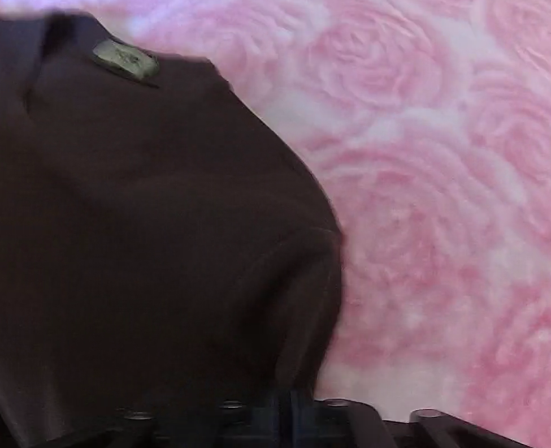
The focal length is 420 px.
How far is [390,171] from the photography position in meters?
0.212

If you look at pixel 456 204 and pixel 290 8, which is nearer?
pixel 456 204

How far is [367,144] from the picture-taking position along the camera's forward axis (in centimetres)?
22.0

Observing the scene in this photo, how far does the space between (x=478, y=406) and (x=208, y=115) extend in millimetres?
185

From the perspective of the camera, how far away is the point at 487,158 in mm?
214

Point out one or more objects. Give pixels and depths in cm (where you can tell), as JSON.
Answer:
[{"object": "dark brown garment", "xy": [80, 202]}, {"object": "pink rose-patterned bedspread", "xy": [504, 173], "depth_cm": 20.9}]

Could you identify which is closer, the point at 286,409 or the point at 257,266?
the point at 286,409

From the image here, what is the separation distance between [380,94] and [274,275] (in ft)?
0.472

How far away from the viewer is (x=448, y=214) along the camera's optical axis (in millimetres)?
198

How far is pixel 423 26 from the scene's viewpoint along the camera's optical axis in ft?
0.891

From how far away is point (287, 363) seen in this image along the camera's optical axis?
0.143 meters

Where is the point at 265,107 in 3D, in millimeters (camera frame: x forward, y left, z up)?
(238, 5, 69)

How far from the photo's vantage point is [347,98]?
0.237m

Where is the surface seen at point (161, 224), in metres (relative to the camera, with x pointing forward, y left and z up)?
(0.162, 0.045, 0.001)

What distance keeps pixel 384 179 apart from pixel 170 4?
0.767ft

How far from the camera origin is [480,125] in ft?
0.738

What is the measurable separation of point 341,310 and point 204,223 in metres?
0.071

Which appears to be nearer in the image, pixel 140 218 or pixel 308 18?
pixel 140 218
